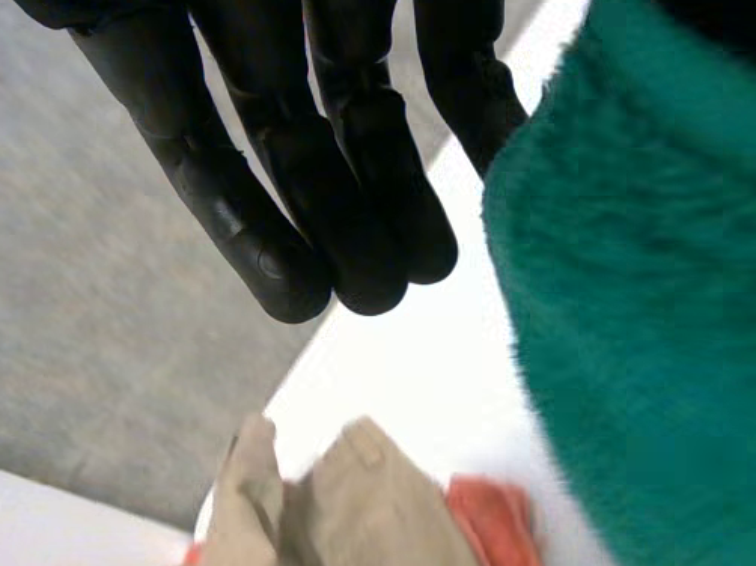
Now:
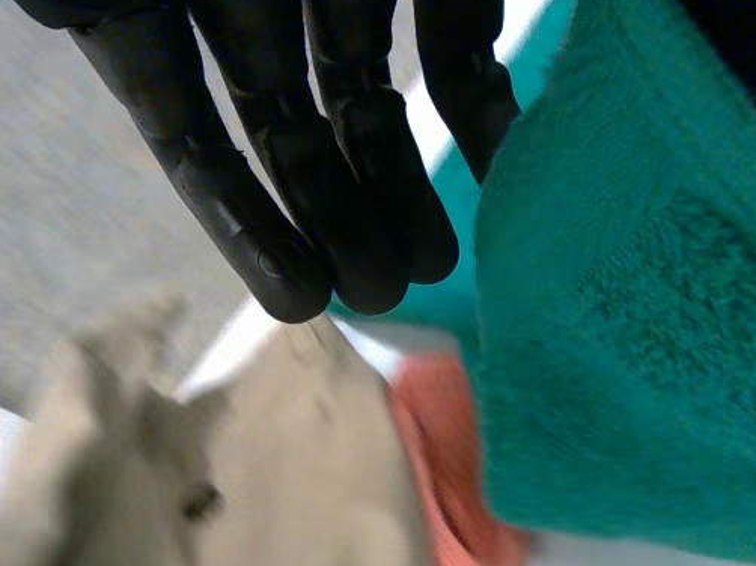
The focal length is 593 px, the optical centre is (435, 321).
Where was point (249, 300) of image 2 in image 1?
[281, 383]
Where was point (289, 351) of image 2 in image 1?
[356, 459]
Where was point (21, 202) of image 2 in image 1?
[93, 326]
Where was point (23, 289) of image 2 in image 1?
[95, 396]
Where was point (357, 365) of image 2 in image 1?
[413, 471]
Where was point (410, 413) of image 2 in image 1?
[465, 515]
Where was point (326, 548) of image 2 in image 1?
out of view
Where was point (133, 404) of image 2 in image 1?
[276, 526]
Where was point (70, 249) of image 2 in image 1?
[132, 359]
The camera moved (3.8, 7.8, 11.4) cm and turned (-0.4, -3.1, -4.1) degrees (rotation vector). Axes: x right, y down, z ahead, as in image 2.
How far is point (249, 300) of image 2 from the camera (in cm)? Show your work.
In image 1: (281, 383)
Lens distortion: small
With the camera's turn undone = (281, 383) rotated by (0.4, 3.1, 4.1) degrees = (311, 368)
Disparity in y = 368 - 300 = 68 px
Pixels from centre = 368 - 321 = 47 px
Depth = (focal length * move down - pixels from centre * move ahead) / disparity = (593 * 7.8 - 47 * 11.4) / 68 = (4625.4 - 535.8) / 68 = 4089.6 / 68 = 60.1 cm
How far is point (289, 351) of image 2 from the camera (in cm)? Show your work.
In image 1: (356, 459)
Lens distortion: small
With the camera's turn undone = (356, 459) rotated by (0.4, 3.1, 4.1) degrees = (379, 449)
Disparity in y = 449 - 351 = 98 px
Pixels from centre = 449 - 321 = 128 px
Depth = (focal length * move down - pixels from centre * move ahead) / disparity = (593 * 7.8 - 128 * 11.4) / 98 = (4625.4 - 1459.2) / 98 = 3166.2 / 98 = 32.3 cm
